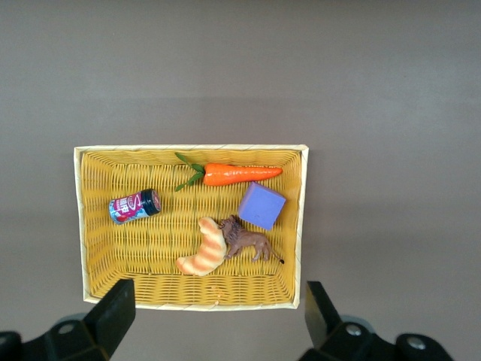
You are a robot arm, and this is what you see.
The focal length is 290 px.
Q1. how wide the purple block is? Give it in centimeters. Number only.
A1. 6.5

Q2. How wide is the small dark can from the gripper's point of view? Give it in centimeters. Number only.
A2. 4.2

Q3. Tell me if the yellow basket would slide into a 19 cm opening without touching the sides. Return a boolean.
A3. False

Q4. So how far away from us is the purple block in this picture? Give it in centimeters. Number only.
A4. 49.4

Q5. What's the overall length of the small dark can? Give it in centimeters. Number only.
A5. 8.5

